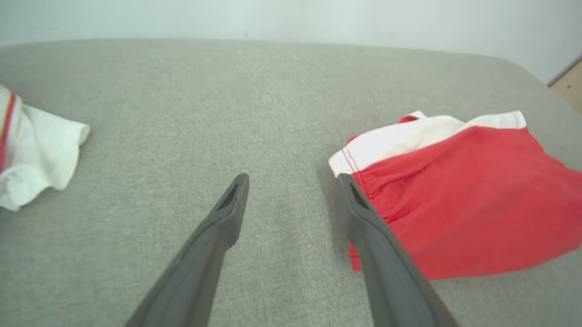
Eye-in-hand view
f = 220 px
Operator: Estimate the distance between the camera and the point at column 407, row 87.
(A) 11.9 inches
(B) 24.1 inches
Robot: A
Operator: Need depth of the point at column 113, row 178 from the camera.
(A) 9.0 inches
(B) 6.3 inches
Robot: B
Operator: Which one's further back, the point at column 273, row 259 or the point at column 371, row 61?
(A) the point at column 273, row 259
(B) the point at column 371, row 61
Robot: B
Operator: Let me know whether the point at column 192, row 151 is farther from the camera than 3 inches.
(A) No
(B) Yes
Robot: B
